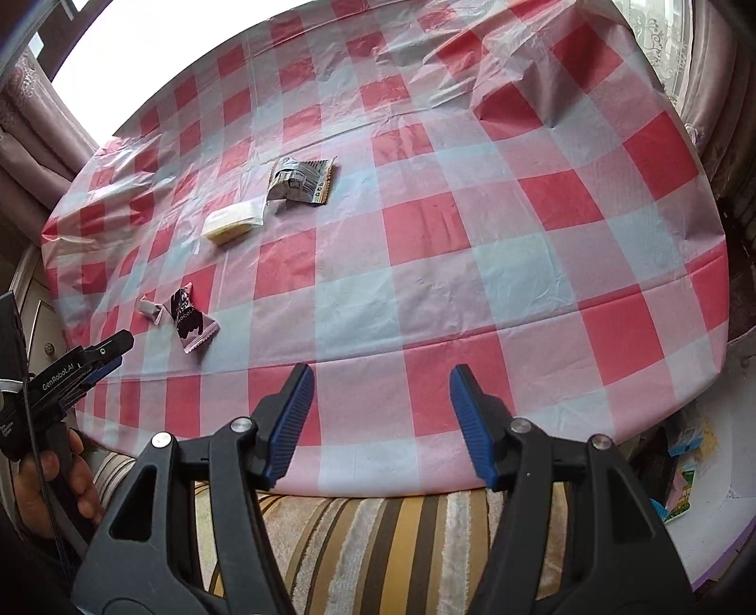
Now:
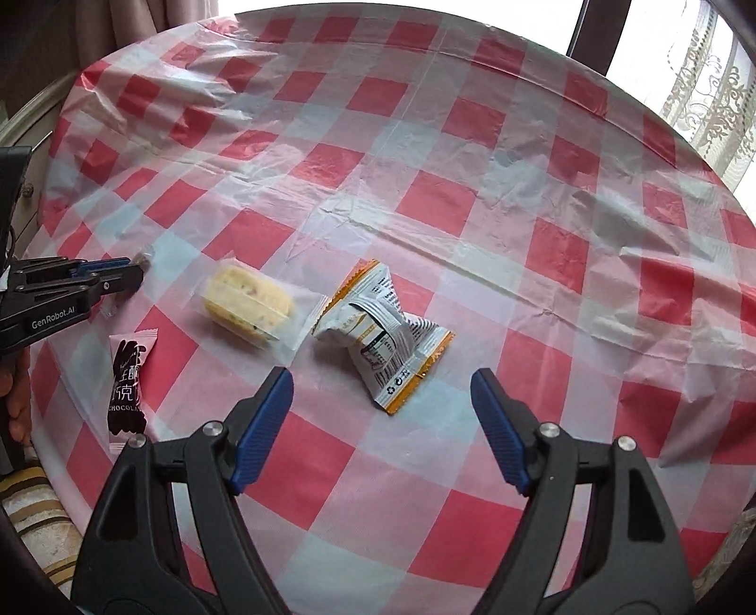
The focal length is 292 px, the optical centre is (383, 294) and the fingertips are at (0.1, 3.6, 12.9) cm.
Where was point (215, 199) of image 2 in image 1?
[185, 219]
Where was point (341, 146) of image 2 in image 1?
[236, 143]
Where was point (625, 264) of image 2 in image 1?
[429, 64]
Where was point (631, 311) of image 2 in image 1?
[448, 79]
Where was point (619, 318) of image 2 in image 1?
[443, 88]
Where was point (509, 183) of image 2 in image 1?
[334, 85]
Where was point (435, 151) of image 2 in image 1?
[286, 105]
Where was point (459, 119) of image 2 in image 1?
[288, 80]
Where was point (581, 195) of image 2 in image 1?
[381, 57]
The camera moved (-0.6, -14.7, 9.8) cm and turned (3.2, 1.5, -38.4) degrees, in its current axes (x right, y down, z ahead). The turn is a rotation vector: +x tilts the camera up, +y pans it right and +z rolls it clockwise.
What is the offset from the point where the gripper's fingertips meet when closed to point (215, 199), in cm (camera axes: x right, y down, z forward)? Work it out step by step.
Same point in image 1: (185, 219)
Lens distortion: too large to triangulate
Estimated depth ~ 22.4 cm
Right of the camera ~ -15.3 cm
Down from the camera ~ -8.7 cm
From the fingertips = (right, down, depth) - fingertips = (-15.3, -8.7, 22.4) - (0.1, 3.6, 12.9) = (-15.4, -12.3, 9.5) cm
Between the fingers? no
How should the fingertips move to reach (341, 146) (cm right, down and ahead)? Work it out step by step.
Same point in image 1: (236, 143)
Lens distortion: too large to triangulate
Estimated depth ~ 26.4 cm
Right of the camera ~ -4.2 cm
Down from the camera ~ -14.9 cm
From the fingertips = (right, down, depth) - fingertips = (-4.2, -14.9, 26.4) - (0.1, 3.6, 12.9) = (-4.3, -18.5, 13.5) cm
Between the fingers? no
